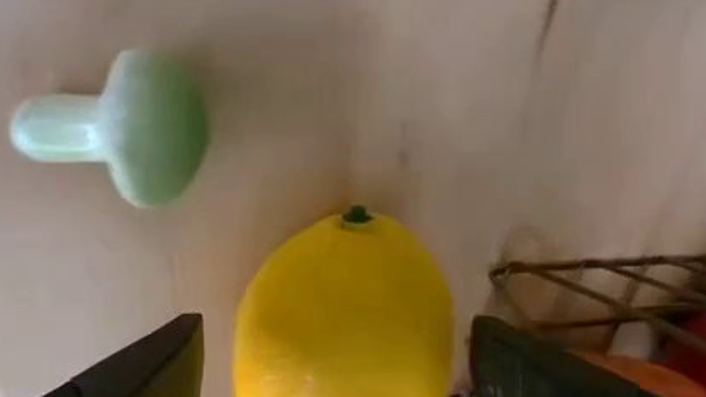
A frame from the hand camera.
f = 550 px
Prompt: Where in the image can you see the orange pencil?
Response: Not found

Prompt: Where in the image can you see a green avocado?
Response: Not found

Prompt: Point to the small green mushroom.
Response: [121, 124]

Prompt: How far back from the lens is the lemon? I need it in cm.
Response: 11.1

